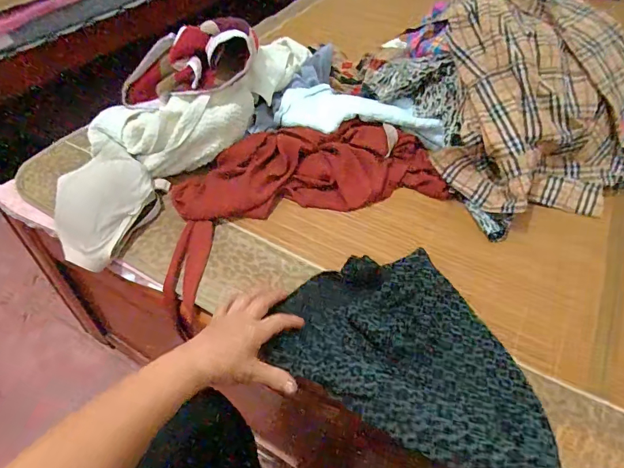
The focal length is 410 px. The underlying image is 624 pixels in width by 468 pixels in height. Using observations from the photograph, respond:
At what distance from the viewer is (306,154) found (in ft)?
2.194

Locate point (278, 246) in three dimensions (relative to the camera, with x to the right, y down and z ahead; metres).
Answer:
(-0.049, 0.019, 0.602)

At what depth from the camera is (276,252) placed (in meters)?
0.596

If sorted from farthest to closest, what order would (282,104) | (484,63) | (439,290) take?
(282,104), (484,63), (439,290)

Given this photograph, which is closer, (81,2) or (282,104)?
(282,104)

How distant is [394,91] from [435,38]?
0.177m

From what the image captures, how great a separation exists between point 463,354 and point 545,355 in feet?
0.354

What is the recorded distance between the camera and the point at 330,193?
65.6 cm

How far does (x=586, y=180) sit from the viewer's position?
678mm

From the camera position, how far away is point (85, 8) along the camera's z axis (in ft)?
4.203

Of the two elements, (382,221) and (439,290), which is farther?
(382,221)

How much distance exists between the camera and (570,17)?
704mm

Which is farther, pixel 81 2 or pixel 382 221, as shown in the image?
pixel 81 2

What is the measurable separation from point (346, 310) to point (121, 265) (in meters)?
0.328

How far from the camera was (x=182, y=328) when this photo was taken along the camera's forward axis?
1.851 ft

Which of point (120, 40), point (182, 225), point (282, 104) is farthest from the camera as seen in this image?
point (120, 40)

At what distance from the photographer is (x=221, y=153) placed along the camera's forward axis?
669 mm

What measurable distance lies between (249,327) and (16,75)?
1.226 meters

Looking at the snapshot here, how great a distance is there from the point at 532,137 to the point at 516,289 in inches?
9.06

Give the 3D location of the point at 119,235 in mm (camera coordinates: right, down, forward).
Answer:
(-275, 2, 579)

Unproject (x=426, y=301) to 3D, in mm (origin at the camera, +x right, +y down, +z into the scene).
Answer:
(143, 85, 527)

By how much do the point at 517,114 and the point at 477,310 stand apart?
0.972 ft

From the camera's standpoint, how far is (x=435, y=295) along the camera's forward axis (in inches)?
21.07
